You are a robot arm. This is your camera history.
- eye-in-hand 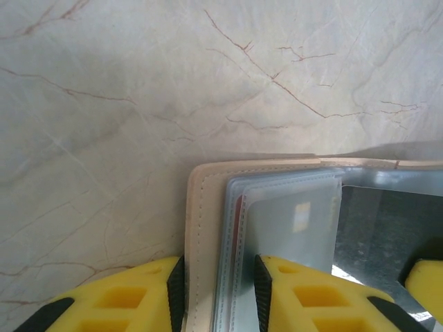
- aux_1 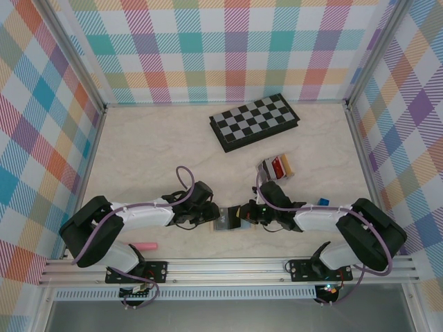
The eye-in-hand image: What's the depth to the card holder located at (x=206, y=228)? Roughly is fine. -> about 0.09 m
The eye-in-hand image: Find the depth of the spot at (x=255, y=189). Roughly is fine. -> about 0.09 m
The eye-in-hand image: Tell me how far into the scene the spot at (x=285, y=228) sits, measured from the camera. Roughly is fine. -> about 0.10 m
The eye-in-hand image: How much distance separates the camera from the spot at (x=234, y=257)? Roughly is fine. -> about 0.09 m
